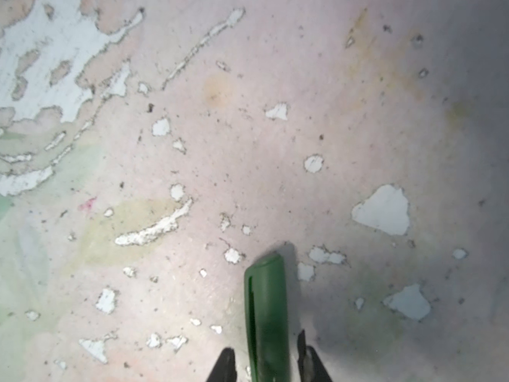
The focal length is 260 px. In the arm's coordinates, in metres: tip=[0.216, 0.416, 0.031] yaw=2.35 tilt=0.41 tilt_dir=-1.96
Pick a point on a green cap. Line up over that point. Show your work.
Green cap: pixel (266, 291)
Spot straight below the gripper: (265, 348)
Gap right in the image ≈ 0.001 m
Gap up in the image ≈ 0.022 m
Image right, in the arm's axes = (cos(yaw), sin(yaw)) = (cos(2.35), sin(2.35)) = (-0.703, 0.711)
Image up, in the arm's axes = (-sin(yaw), cos(yaw)) = (-0.711, -0.703)
Move = gap right × image right + gap up × image up = 0.001 × (-0.703, 0.711) + 0.022 × (-0.711, -0.703) = (-0.016, -0.015) m
New position = tip + move = (0.216, 0.416) + (-0.016, -0.015) = (0.200, 0.401) m
Distance to move = √((-0.016)² + (-0.015)²) = 0.022 m
Lined up before the move (within 0.02 m)? 0.022 ≥ 0.02, so no
